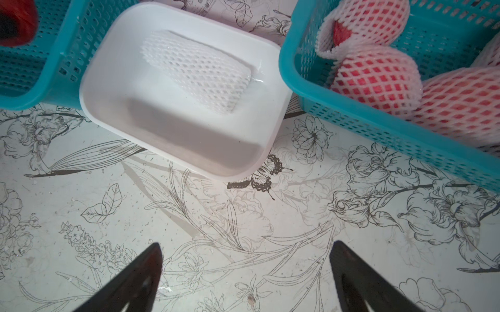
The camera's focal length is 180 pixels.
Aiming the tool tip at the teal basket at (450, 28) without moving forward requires 28.8 cm to the right and 12.4 cm up.
